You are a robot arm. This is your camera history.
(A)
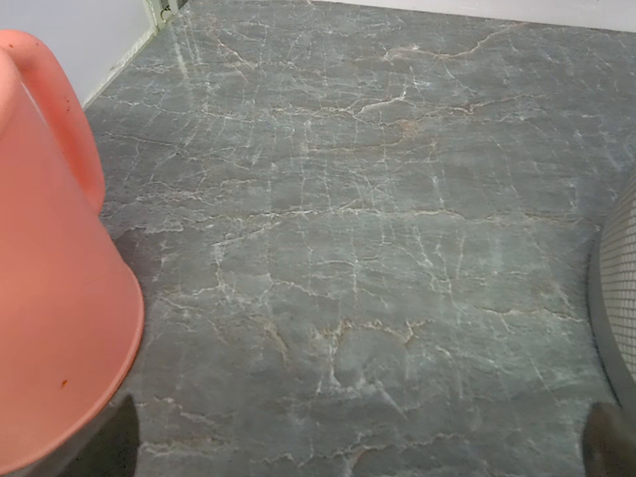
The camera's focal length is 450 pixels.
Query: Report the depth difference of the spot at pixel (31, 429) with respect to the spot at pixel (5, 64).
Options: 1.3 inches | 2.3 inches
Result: 1.3 inches
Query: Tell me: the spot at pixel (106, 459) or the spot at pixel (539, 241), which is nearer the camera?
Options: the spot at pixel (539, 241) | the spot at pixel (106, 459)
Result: the spot at pixel (106, 459)
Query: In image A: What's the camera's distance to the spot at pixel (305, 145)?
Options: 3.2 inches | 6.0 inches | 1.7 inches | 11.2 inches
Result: 11.2 inches
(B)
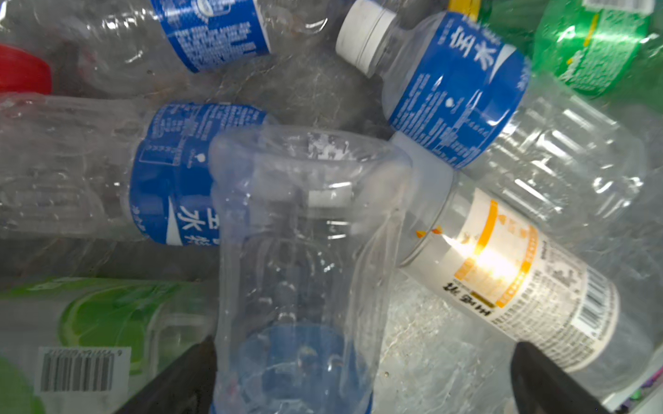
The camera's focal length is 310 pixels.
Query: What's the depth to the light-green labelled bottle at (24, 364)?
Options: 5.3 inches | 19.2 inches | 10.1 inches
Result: 5.3 inches
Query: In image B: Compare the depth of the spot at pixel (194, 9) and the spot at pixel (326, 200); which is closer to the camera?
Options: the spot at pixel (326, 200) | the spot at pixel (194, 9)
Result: the spot at pixel (326, 200)
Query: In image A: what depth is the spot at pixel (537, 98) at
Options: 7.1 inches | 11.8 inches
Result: 11.8 inches
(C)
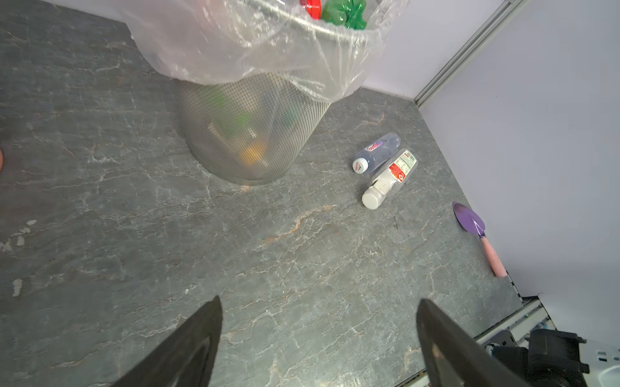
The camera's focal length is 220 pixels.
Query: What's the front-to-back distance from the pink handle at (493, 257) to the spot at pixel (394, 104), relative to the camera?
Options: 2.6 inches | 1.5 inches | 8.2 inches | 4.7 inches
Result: 8.2 inches
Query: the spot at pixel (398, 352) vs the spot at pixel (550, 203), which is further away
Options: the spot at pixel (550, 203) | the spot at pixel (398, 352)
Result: the spot at pixel (550, 203)
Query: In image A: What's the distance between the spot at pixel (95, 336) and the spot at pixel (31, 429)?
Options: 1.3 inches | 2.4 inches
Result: 1.3 inches
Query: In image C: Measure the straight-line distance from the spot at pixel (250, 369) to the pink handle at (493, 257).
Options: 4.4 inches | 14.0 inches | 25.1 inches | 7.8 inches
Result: 25.1 inches
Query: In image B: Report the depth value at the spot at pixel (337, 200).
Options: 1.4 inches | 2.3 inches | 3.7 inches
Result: 3.7 inches
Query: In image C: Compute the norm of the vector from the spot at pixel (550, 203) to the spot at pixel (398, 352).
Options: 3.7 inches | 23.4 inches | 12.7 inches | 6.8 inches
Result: 23.4 inches
